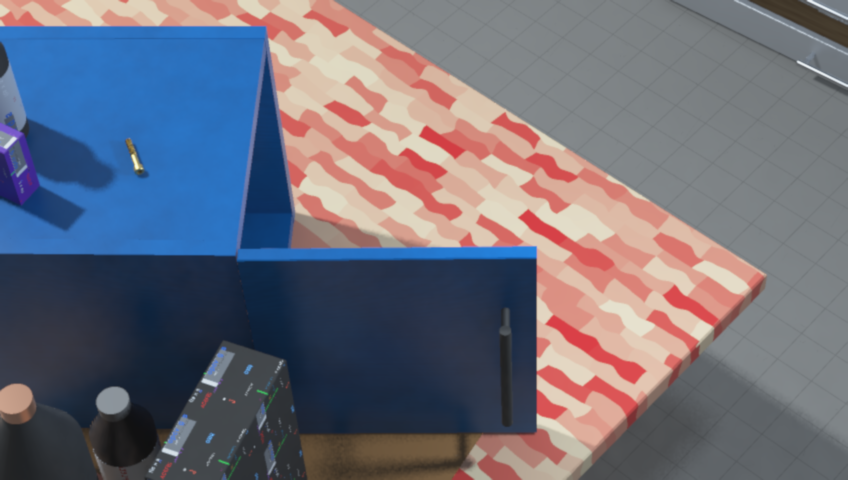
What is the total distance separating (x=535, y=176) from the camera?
83.61 inches

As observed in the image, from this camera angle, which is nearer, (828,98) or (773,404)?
(773,404)

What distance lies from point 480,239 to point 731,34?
1192mm

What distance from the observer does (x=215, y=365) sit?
172.5cm

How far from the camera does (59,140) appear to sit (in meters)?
1.80

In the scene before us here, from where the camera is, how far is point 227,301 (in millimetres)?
1758

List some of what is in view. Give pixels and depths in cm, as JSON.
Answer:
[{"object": "bolt", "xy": [134, 158], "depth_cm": 177.0}]

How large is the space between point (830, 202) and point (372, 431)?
3.986ft

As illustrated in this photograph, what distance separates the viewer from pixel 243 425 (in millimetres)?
1684

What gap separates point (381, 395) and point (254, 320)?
0.551 feet

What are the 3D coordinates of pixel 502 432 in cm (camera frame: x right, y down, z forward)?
(7.9, 19.3, 191.2)

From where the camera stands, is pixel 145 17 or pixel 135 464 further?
pixel 145 17

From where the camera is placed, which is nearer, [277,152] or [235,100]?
[235,100]

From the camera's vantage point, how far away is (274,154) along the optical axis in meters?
2.01

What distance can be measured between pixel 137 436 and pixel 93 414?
0.15 meters

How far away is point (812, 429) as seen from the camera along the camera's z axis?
8.691 feet

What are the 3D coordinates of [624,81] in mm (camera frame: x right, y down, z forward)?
(323, -256, 3072)

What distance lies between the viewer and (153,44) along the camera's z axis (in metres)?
1.87
